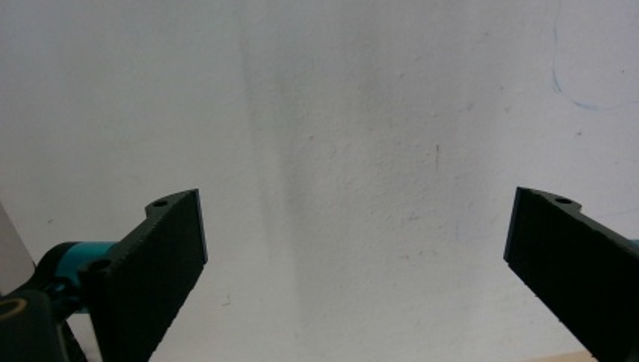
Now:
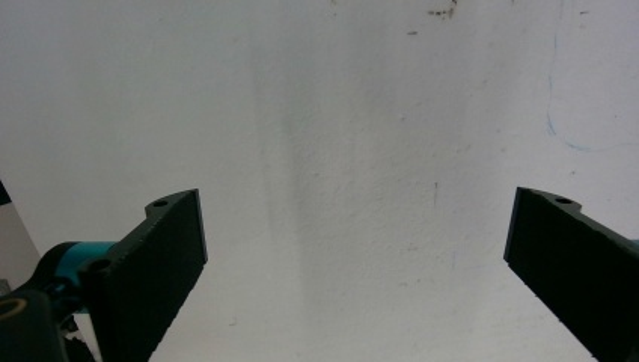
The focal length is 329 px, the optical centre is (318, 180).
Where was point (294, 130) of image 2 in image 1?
[286, 88]
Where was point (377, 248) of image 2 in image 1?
[377, 217]
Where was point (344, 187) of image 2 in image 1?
[341, 151]
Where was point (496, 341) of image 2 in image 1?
[502, 317]
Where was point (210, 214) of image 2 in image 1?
[198, 183]
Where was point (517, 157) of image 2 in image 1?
[522, 117]
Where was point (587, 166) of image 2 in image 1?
[593, 126]
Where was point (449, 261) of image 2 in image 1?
[453, 231]
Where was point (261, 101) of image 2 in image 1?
[250, 56]
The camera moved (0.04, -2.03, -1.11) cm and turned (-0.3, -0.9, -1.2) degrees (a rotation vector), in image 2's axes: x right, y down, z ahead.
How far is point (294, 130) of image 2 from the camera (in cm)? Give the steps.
Match in image 1: (286, 88)
Lens distortion: small
With the camera's turn undone = (286, 88) rotated by (0.3, 0.9, 1.2) degrees = (293, 86)
Shift in y = 86 − 130 = -44 px
Pixels from centre = 86 − 180 = -94 px
Depth = (focal length × move down − pixels from centre × move ahead) ÷ shift = (329 × (-2.03) − (-94) × (-1.11)) ÷ (-44) = (-667.87 − 104.34) ÷ (-44) = -772.21 ÷ (-44) = 17.6 cm
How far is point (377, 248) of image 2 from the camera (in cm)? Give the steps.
Match in image 1: (377, 217)
Lens distortion: small
With the camera's turn undone = (377, 217) rotated by (0.3, 0.9, 1.2) degrees = (382, 217)
Shift in y = 217 − 248 = -31 px
Pixels from centre = 217 − 180 = 37 px
Depth = (focal length × move down − pixels from centre × move ahead) ÷ shift = (329 × (-2.03) − 37 × (-1.11)) ÷ (-31) = (-667.87 − (-41.07)) ÷ (-31) = -626.8 ÷ (-31) = 20.2 cm
